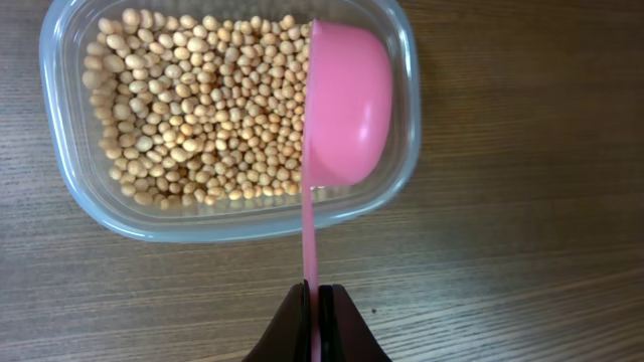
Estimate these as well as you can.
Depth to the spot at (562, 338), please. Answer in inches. 11.4 inches
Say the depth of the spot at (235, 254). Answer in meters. 0.220 meters
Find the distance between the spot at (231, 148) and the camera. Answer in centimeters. 18.6 centimeters
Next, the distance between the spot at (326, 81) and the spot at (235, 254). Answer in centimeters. 15.1 centimeters
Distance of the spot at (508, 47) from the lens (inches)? 9.9 inches
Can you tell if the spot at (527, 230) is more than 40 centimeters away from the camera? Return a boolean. false
